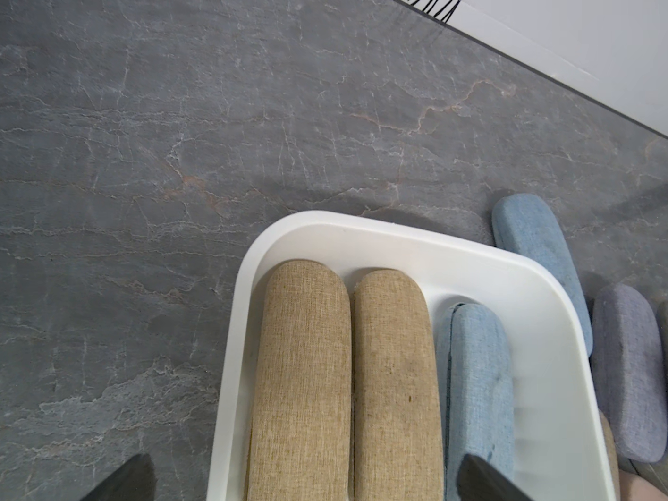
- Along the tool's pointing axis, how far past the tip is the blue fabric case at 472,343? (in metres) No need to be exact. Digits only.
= 0.13
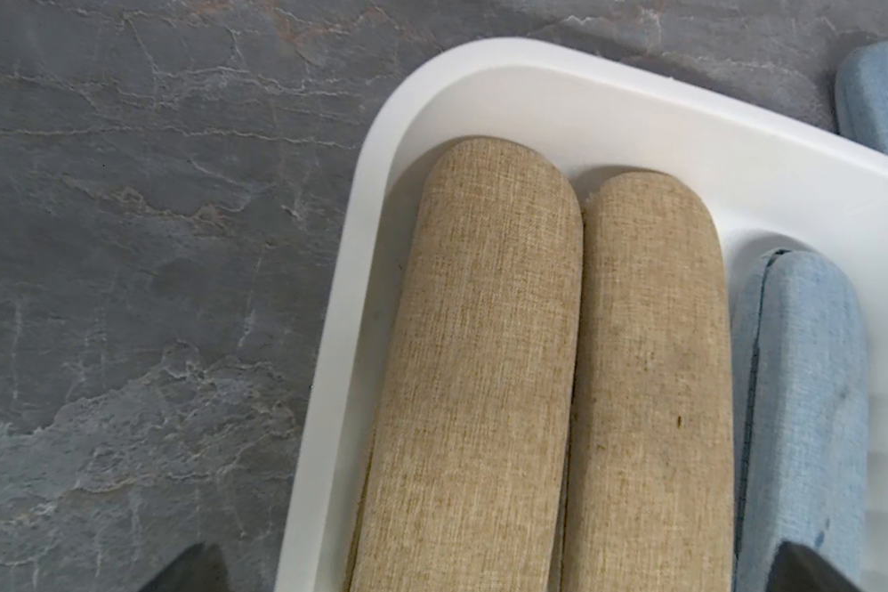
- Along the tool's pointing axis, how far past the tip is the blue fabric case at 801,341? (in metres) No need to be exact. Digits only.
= 0.13
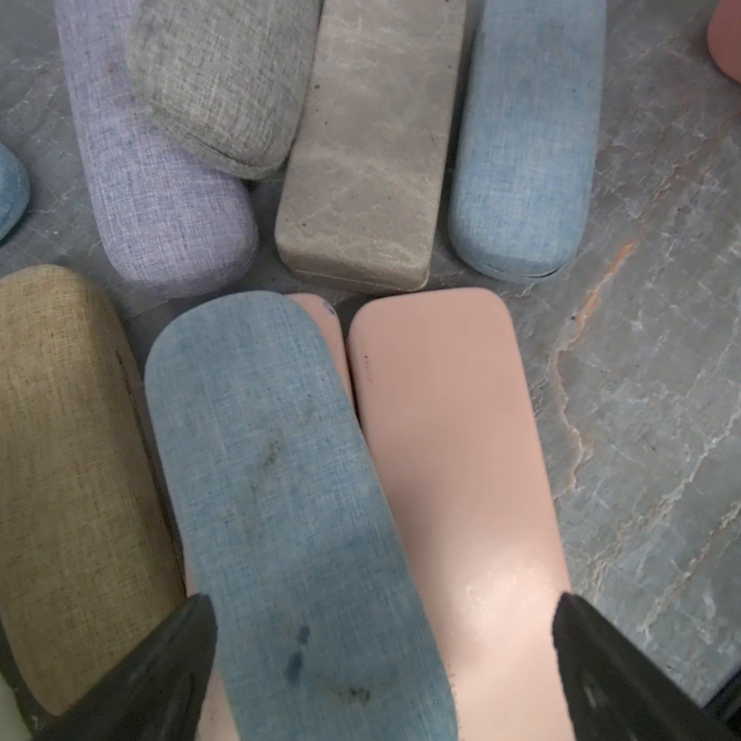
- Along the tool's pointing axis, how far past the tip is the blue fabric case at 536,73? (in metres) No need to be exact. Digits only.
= 0.16
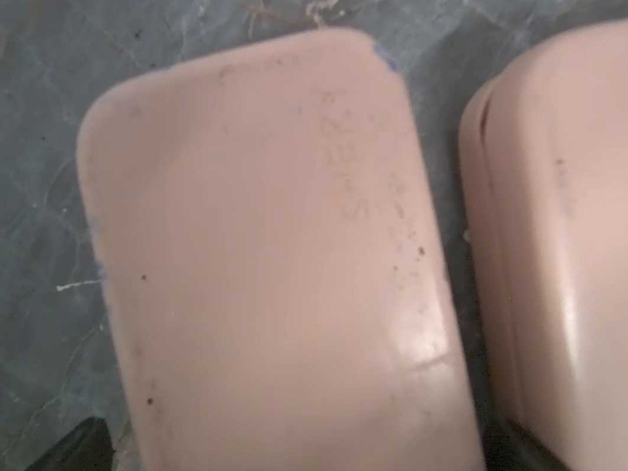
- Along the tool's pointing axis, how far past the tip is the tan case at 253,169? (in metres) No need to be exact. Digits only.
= 0.01
